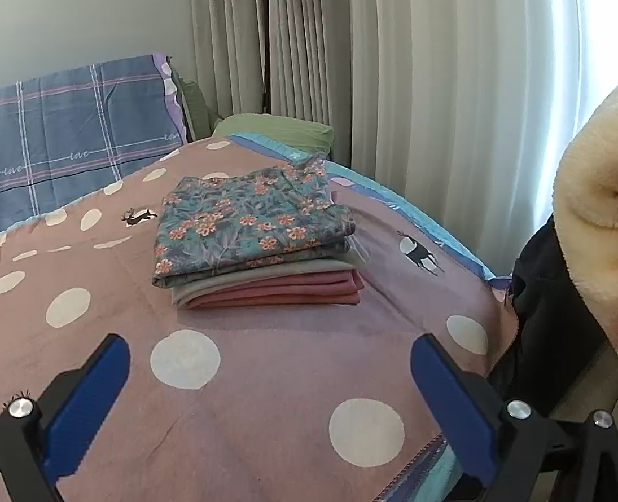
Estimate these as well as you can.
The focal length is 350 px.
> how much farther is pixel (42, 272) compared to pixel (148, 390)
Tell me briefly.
The range offset of pixel (42, 272) beyond pixel (148, 390) is 15.2 centimeters.
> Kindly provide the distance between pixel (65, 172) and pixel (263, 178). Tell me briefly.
distance from pixel (65, 172) to pixel (263, 178) is roughly 88.6 centimeters
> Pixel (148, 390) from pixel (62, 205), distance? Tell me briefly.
The distance from pixel (148, 390) to pixel (62, 205) is 95.2 centimeters.
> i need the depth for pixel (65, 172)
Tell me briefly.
The distance from the camera to pixel (65, 172) is 93.7 centimeters.
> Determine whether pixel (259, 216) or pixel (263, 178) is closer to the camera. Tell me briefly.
Comparing how far pixel (259, 216) and pixel (263, 178) are from the camera, the nearer is pixel (259, 216).
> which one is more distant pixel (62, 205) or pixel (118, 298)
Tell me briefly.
Depth comparison of pixel (62, 205) and pixel (118, 298): the farther is pixel (62, 205).
